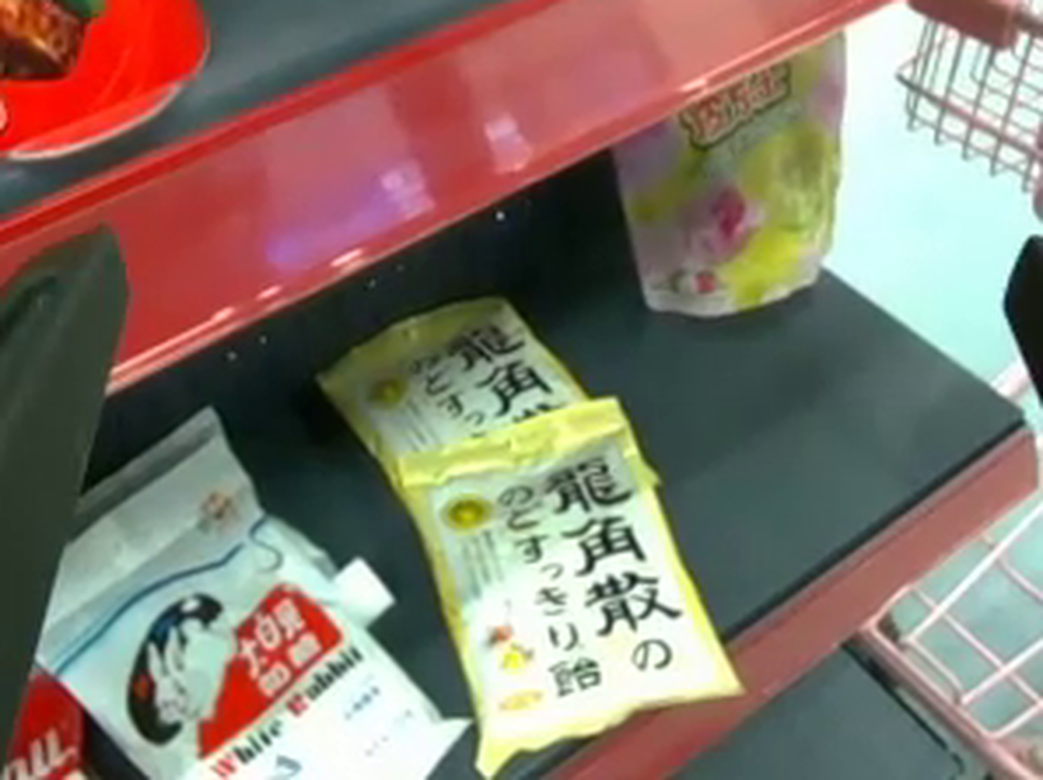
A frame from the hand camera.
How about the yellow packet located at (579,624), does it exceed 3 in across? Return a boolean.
True

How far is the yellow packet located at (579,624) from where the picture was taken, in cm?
About 58.4 cm

